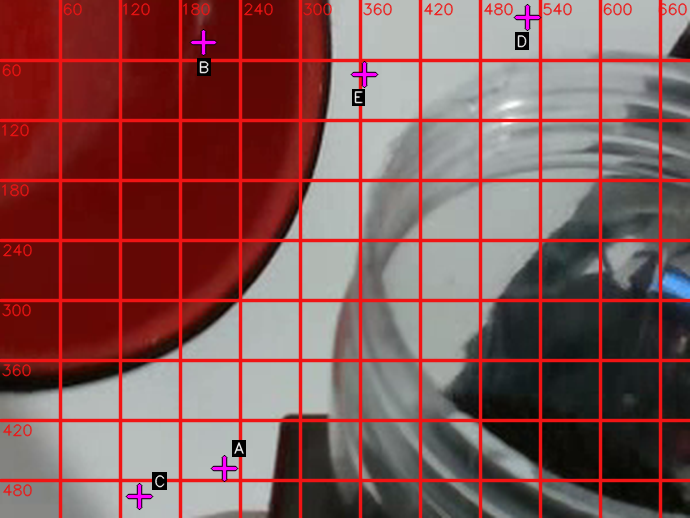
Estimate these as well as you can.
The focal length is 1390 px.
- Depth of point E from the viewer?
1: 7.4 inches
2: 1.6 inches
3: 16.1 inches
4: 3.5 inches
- 3
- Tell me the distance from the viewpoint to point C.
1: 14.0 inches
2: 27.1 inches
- 1
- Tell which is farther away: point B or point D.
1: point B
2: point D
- 2
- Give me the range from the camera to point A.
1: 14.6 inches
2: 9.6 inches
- 1
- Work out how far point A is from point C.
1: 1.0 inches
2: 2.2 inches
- 1
